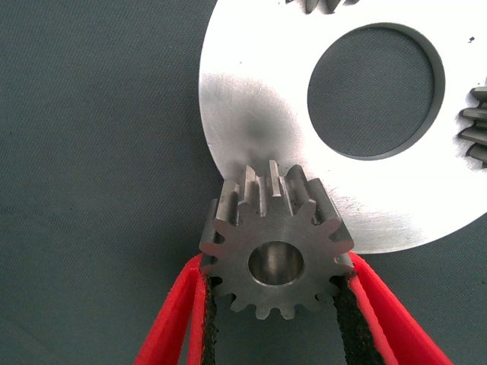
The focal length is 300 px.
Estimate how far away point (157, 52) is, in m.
0.12
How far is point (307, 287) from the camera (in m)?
0.08
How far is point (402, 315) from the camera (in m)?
0.07
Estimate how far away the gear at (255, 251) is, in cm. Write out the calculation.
Real span ≈ 3.8 cm
Edges: (211, 276), (335, 208)
Span in the image = √((335 − 211)² + (276 − 208)²) = 141 px
Distance from the camera = focal length × real span ÷ span in the image = 300 × 3.8 ÷ 141 = 8.1 cm
